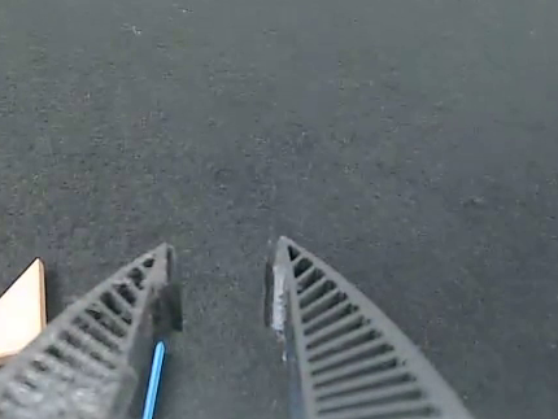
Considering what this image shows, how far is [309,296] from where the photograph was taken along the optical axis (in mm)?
116

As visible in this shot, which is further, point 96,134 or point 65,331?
point 96,134

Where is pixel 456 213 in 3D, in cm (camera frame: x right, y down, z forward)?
(6.7, 0.1, 22.5)

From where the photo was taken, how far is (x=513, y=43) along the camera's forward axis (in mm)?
283

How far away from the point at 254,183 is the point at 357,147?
1.83 inches

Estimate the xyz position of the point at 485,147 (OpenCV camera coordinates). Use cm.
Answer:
(8.5, -2.6, 24.5)

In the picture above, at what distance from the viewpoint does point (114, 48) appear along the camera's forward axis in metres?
0.29

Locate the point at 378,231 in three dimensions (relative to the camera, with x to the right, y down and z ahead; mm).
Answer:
(37, 8, 221)

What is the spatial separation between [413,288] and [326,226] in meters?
0.04

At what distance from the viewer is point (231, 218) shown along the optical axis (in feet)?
0.74

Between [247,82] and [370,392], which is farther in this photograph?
[247,82]

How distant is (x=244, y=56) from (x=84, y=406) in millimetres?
222

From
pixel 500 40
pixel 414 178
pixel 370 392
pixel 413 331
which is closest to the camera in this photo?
pixel 370 392

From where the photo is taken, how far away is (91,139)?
25.1cm

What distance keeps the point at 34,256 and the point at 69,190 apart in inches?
1.26

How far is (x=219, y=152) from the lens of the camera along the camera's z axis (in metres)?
0.24

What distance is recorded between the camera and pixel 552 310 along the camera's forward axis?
0.661ft

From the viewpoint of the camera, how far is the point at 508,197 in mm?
229

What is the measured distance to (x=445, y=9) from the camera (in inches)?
11.82

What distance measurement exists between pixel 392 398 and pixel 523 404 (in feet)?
0.37

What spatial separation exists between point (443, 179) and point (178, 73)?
0.430 ft

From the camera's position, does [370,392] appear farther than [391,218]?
No

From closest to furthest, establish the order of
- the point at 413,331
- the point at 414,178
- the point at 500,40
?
the point at 413,331 < the point at 414,178 < the point at 500,40
